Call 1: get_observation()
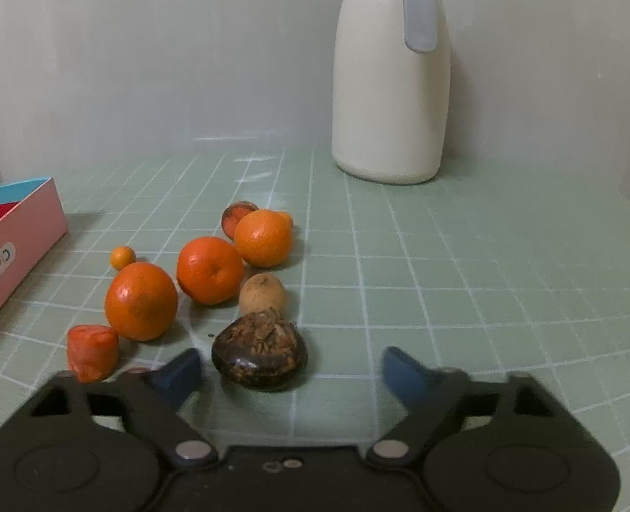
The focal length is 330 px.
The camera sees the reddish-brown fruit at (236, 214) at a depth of 234 mm.
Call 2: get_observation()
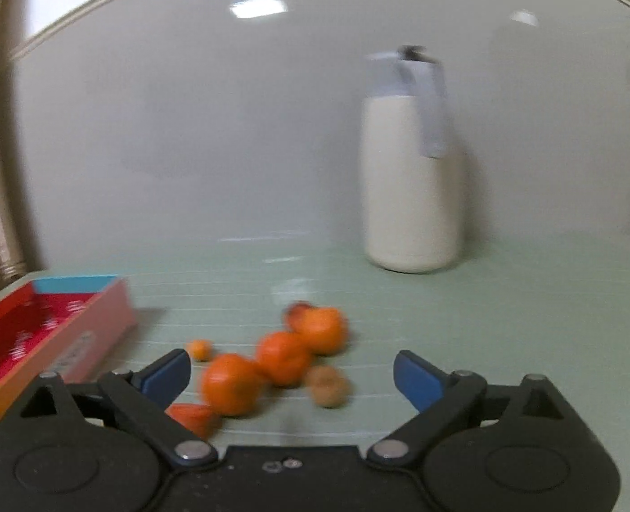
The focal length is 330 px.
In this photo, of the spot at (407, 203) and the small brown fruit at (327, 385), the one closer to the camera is the small brown fruit at (327, 385).
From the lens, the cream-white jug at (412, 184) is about 360 mm away.
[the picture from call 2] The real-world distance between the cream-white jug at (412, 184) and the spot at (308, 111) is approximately 210 mm.
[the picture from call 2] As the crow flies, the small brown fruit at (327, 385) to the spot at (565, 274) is 361 mm.
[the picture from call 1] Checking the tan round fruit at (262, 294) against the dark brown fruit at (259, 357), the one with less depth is the dark brown fruit.
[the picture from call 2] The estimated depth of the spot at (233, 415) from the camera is 195 mm.
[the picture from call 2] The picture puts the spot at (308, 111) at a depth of 470 mm.
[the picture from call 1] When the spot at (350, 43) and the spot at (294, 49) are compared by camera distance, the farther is the spot at (294, 49).
